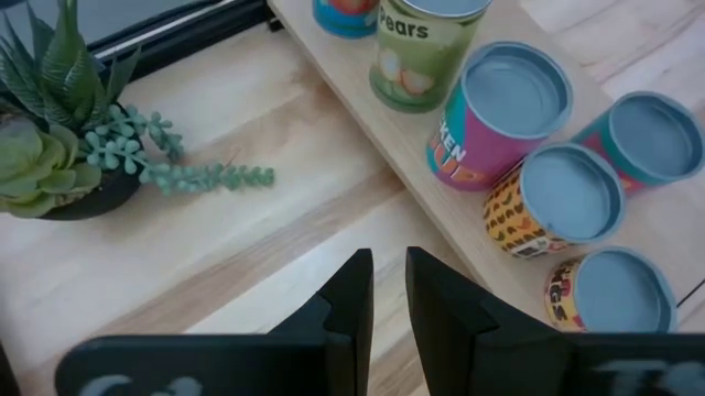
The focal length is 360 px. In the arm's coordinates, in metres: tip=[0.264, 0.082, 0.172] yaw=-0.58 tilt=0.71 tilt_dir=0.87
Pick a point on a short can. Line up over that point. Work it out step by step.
Short can: at (554, 204)
Spot straight below the gripper: (346, 306)
Offset right in the picture ~ 0.118 m
Offset up in the picture ~ 0.052 m
Picture right, in the arm's axes = (cos(yaw), sin(yaw)) = (cos(-0.58), sin(-0.58)) = (0.836, -0.548)
Picture up, in the arm's axes = (-sin(yaw), cos(yaw)) = (0.548, 0.836)
Move = offset right * picture right + offset up * picture up = 0.118 * (0.836, -0.548) + 0.052 * (0.548, 0.836) = (0.127, -0.021) m
Goal = tip + move = (0.264, 0.082) + (0.127, -0.021) = (0.391, 0.061) m
Distance to move = sqrt(0.127**2 + (-0.021)**2) = 0.129 m
Lined up to begin with (within 0.02 m)? 0.129 >= 0.02, so no
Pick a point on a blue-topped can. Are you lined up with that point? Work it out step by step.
Blue-topped can: at (356, 23)
Spot straight below the gripper: (346, 306)
Offset right in the picture ~ 0.003 m
Offset up in the picture ~ 0.224 m
Picture right, in the arm's axes = (cos(yaw), sin(yaw)) = (cos(-0.58), sin(-0.58)) = (0.836, -0.548)
Picture up, in the arm's axes = (-sin(yaw), cos(yaw)) = (0.548, 0.836)
Move = offset right * picture right + offset up * picture up = 0.003 * (0.836, -0.548) + 0.224 * (0.548, 0.836) = (0.125, 0.186) m
Goal = tip + move = (0.264, 0.082) + (0.125, 0.186) = (0.389, 0.268) m
Distance to move = sqrt(0.125**2 + 0.186**2) = 0.224 m
Lined up (within 0.02 m)? 0.224 >= 0.02, so no
